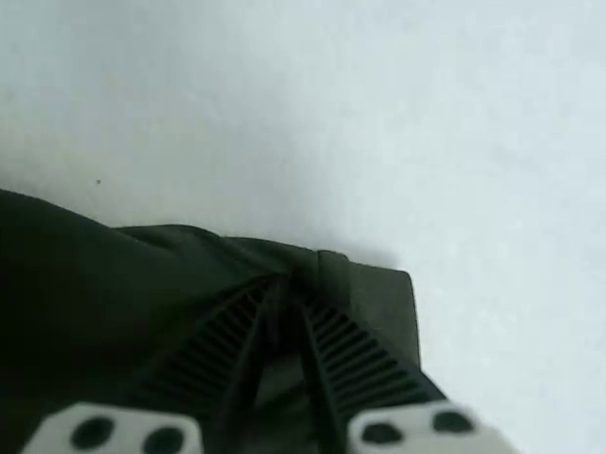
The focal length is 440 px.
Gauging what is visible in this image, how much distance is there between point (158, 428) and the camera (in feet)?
0.239

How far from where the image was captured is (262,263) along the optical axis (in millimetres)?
128

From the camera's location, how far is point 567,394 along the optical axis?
0.457ft

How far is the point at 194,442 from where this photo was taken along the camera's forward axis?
71mm

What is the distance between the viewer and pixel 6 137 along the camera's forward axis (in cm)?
12.4

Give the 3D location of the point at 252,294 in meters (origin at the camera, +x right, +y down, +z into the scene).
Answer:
(-0.014, 0.018, 0.120)

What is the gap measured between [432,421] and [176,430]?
43 mm

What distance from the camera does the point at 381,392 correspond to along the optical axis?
0.089 metres

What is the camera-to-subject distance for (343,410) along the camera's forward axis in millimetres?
85

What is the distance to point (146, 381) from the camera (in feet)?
0.290

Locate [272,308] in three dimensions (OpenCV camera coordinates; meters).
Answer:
(-0.008, 0.023, 0.121)

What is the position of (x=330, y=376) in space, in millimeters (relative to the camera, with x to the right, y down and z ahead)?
(6, 32, 92)

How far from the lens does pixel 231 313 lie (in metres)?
0.109
